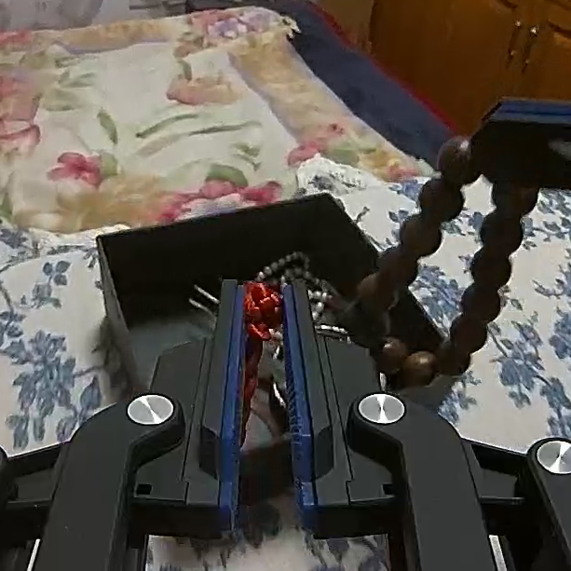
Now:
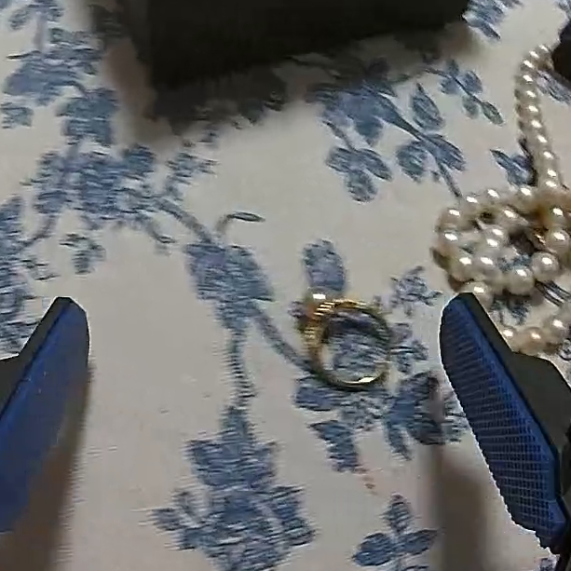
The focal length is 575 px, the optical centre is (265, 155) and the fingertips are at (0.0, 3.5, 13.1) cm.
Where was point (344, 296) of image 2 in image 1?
out of view
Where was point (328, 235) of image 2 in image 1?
out of view
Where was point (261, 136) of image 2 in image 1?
[260, 558]
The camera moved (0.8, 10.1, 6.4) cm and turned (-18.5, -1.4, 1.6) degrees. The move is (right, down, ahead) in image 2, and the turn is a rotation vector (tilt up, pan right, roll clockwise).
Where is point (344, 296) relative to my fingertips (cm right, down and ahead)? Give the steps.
Match in image 1: out of view, so can't triangulate
Depth ≈ 14.0 cm
Right of the camera = (x - centre x) · depth / focal length = (344 - 265) · 14.0 / 575 = 1.9 cm
Down from the camera = (y - centre y) · depth / focal length = (296 - 155) · 14.0 / 575 = 3.4 cm
Offset = (right, down, depth) - fingertips = (1.9, 3.4, 14.0) - (0.0, 3.5, 13.1) = (1.9, -0.1, 0.9) cm
If I closed now, would that point be between the fingertips? maybe
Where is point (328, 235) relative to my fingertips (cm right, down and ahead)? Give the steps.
Match in image 1: out of view, so can't triangulate
Depth ≈ 15.2 cm
Right of the camera = (x - centre x) · depth / focal length = (328 - 265) · 15.2 / 575 = 1.7 cm
Down from the camera = (y - centre y) · depth / focal length = (235 - 155) · 15.2 / 575 = 2.1 cm
Offset = (right, down, depth) - fingertips = (1.7, 2.1, 15.2) - (0.0, 3.5, 13.1) = (1.7, -1.4, 2.1) cm
If I closed now, would that point be between the fingertips? no
